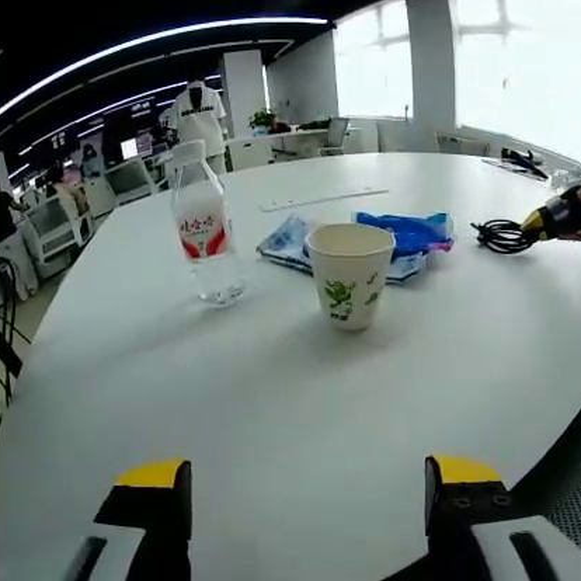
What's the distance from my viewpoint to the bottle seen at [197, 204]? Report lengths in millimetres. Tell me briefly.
237 mm.

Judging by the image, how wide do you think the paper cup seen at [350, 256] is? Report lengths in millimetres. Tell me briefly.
Roughly 62 mm.

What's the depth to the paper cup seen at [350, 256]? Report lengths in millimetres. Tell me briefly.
Depth: 212 mm.

